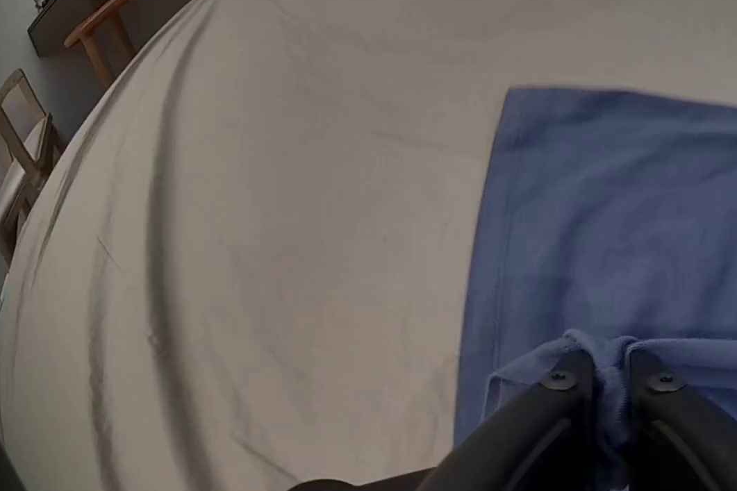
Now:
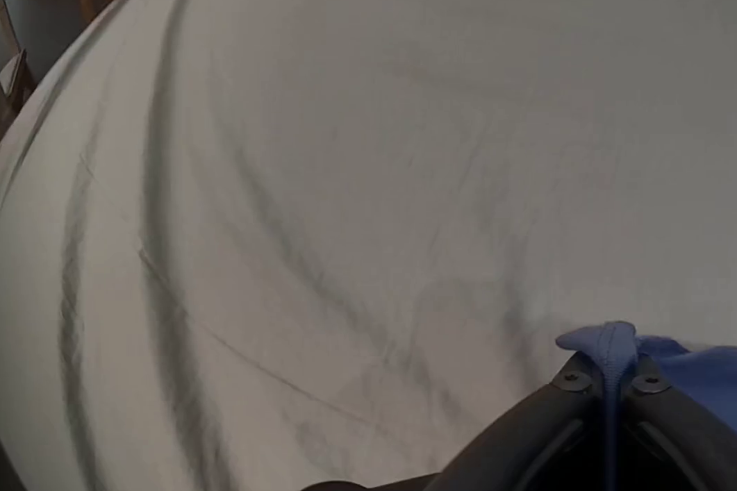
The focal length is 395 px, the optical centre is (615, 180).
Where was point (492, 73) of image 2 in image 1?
[461, 117]
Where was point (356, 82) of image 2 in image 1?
[332, 141]
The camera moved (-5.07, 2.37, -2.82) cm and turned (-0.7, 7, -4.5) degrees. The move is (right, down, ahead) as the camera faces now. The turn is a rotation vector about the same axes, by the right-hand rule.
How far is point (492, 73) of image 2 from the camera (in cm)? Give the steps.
Same point in image 1: (461, 117)
Lens distortion: too large to triangulate
Depth by eye: about 30.0 cm
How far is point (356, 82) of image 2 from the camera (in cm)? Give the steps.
Same point in image 1: (332, 141)
Lens distortion: too large to triangulate
Depth by eye: about 26.2 cm
